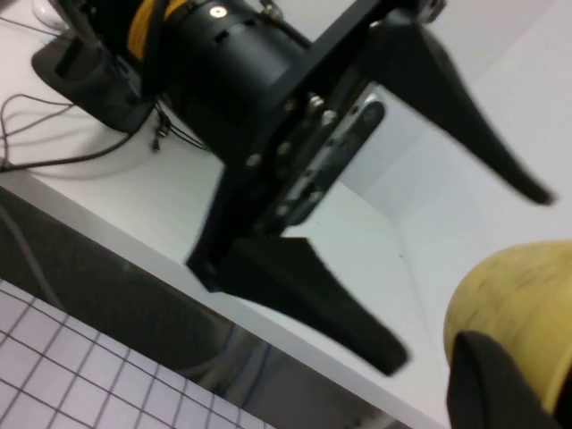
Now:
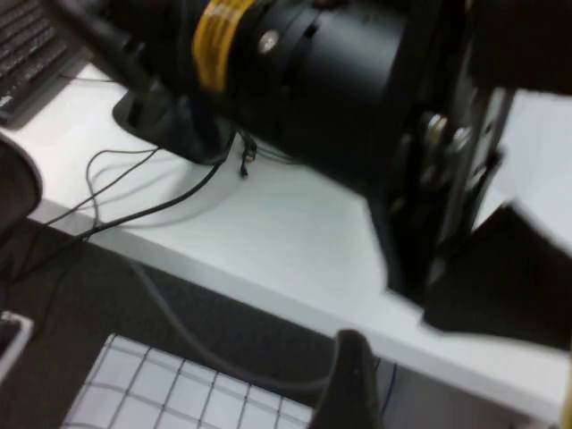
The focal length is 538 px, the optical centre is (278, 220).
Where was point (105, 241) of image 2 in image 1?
[9, 184]
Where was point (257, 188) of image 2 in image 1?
[166, 163]
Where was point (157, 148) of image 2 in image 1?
[73, 104]
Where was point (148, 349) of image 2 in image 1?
[34, 298]
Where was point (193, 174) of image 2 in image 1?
[106, 137]
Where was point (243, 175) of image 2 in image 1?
[155, 149]
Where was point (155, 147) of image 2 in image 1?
[71, 103]
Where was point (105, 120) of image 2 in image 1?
[24, 65]
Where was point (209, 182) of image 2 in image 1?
[121, 148]
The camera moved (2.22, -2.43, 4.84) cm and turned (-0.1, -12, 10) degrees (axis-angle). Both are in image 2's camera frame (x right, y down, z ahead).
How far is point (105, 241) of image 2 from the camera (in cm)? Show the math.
Match in image 1: (9, 184)
Lens distortion: small
Without the rotation = (9, 184) rotated by (0.1, 12, -10) degrees = (136, 220)
Disparity in x = 136 - 105 = 31 px
Pixels from centre = 136 - 278 = -142 px
Depth = (focal length * move right - pixels from centre * move ahead) / disparity = (538 * 2.22 - (-142) * 4.84) / 31 = (1194.36 - (-687.28)) / 31 = 1881.64 / 31 = 60.7 cm
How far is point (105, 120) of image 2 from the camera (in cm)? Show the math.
Match in image 1: (24, 65)
Lens distortion: small
Without the rotation = (24, 65) rotated by (0.1, 12, -10) degrees = (130, 109)
Disparity in x = 130 - 105 = 25 px
Pixels from centre = 130 - 278 = -148 px
Depth = (focal length * move right - pixels from centre * move ahead) / disparity = (538 * 2.22 - (-148) * 4.84) / 25 = (1194.36 - (-716.32)) / 25 = 1910.68 / 25 = 76.4 cm
